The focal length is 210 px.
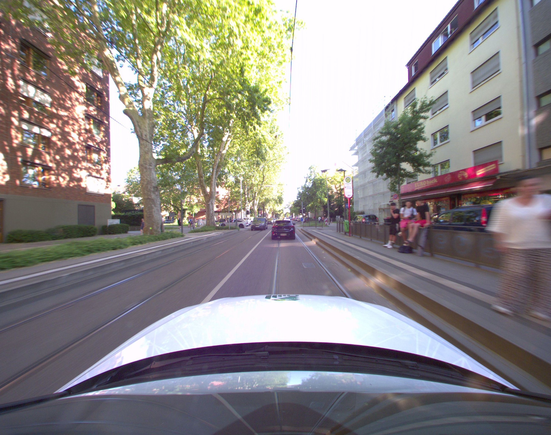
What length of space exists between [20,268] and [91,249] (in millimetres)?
2330

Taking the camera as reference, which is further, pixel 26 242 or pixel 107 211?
pixel 107 211

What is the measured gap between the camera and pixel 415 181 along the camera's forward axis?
19882mm

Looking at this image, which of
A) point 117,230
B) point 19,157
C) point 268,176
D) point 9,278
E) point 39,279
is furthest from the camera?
point 268,176

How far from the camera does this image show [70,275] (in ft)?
15.9

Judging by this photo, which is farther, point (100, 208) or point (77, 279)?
point (100, 208)

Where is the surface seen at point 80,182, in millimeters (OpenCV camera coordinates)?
(-19126, -3189, 19780)

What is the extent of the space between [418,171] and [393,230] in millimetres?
12736

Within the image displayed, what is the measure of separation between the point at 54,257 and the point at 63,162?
57.9 feet

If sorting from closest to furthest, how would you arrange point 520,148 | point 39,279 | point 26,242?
point 39,279, point 520,148, point 26,242

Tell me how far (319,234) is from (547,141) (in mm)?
12631

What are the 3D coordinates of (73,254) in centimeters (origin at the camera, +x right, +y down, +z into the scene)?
(-720, 133, 720)

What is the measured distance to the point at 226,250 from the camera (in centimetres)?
1018

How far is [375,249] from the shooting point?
7.28m

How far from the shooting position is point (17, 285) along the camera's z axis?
12.9ft

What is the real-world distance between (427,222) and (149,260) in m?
9.44

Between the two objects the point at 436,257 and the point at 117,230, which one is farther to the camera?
the point at 117,230

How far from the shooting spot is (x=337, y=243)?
351 inches

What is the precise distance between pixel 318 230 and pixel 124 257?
14.3 metres

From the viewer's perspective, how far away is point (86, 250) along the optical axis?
7.84m

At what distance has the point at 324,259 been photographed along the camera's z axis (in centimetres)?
740

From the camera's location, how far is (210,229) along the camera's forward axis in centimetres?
2176

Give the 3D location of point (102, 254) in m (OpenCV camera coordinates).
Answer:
(-6.65, 1.42, 7.74)
